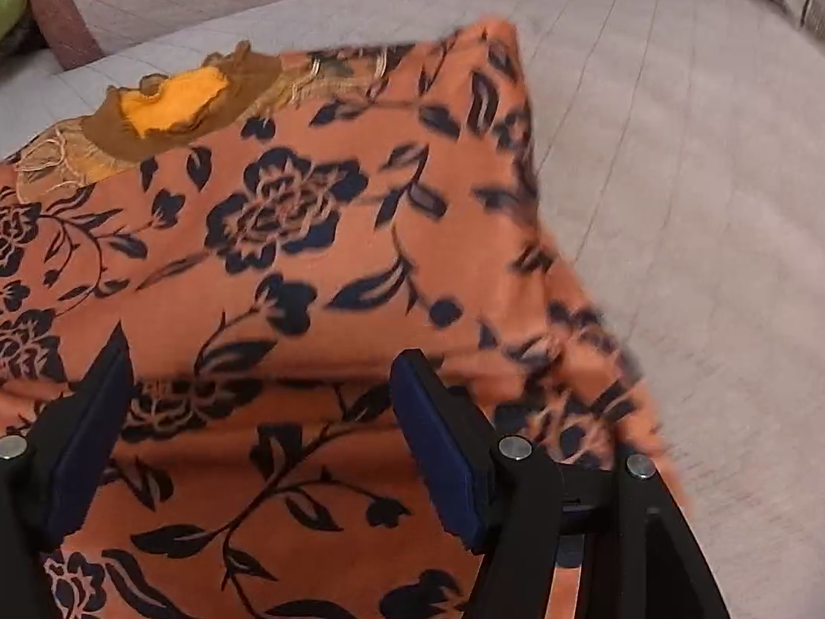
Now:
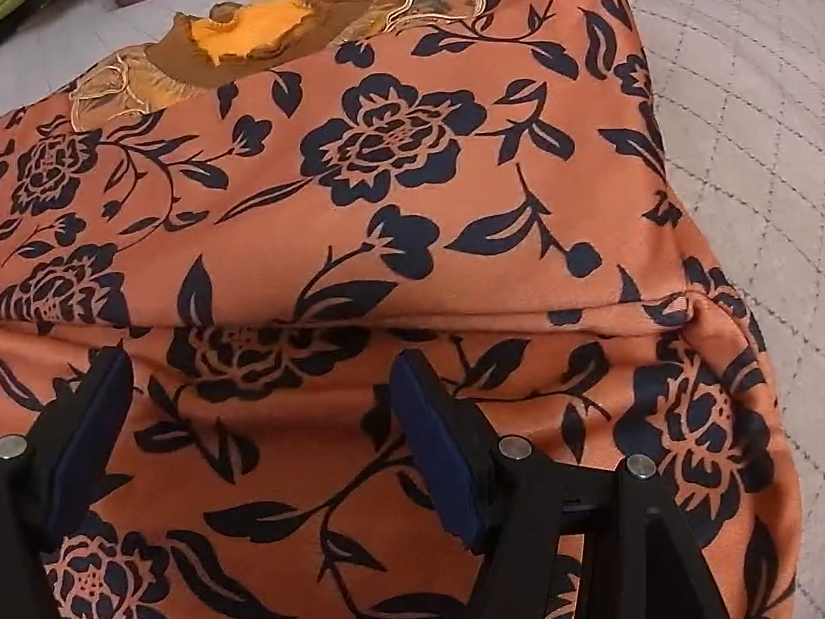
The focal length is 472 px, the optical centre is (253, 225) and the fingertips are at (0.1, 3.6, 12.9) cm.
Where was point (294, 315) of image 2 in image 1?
[194, 370]
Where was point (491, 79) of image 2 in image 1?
[377, 145]
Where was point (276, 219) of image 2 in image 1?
[183, 287]
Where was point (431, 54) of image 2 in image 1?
[326, 124]
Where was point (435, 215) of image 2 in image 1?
[314, 279]
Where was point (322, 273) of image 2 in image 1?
[217, 334]
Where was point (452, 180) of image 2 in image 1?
[331, 246]
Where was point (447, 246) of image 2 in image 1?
[324, 306]
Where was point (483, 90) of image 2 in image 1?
[369, 157]
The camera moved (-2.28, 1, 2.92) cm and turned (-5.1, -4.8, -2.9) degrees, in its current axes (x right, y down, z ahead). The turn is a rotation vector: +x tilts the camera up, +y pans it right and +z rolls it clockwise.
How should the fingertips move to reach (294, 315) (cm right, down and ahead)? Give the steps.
In image 1: (194, 370)
Lens distortion: small
With the camera's turn undone = (194, 370) rotated by (5.1, 4.8, 2.9) degrees = (229, 322)
Parallax in x = 229 - 294 = -65 px
Pixels from centre = 229 - 253 = -24 px
Depth = (focal length × move right - pixels from centre × move ahead) / parallax = (472 × (-2.28) - (-24) × 2.92) / (-65) = (-1076.16 - (-70.08)) / (-65) = -1006.08 / (-65) = 15.5 cm
Right of the camera = (x - centre x) × depth / focal length = (294 - 253) × 15.5 / 472 = 1.3 cm
Down from the camera = (y - centre y) × depth / focal length = (315 - 225) × 15.5 / 472 = 3.0 cm
From the fingertips = (right, down, depth) - fingertips = (1.3, 3.0, 15.5) - (0.1, 3.6, 12.9) = (1.2, -0.6, 2.6) cm
Is that point where the fingertips would close? no
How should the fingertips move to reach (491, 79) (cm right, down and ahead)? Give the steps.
In image 1: (377, 145)
Lens distortion: too large to triangulate
Estimated depth ≈ 17.2 cm
Right of the camera ≈ 9.9 cm
Down from the camera ≈ -6.1 cm
From the fingertips = (right, down, depth) - fingertips = (9.9, -6.1, 17.2) - (0.1, 3.6, 12.9) = (9.8, -9.7, 4.3) cm
Is that point where the fingertips would close? no
